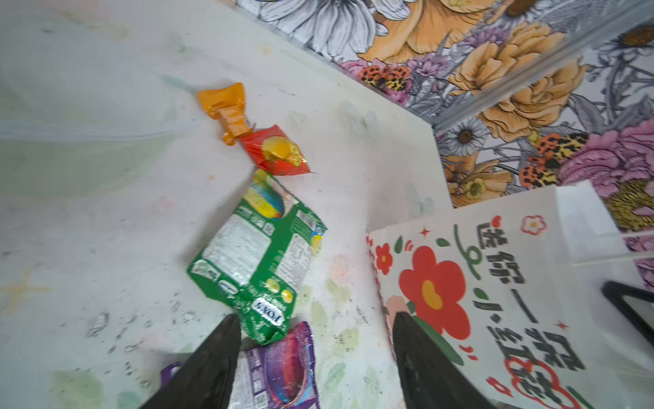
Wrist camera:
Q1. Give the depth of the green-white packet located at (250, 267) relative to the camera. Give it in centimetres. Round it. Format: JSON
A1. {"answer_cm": 27}

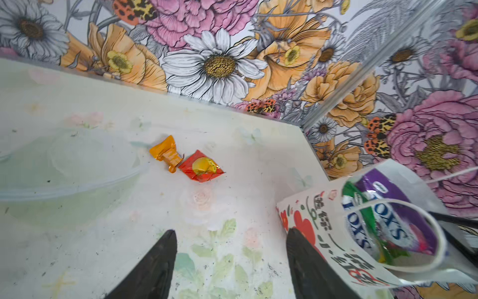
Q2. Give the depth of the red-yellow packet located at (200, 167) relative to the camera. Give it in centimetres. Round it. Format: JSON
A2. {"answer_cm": 41}

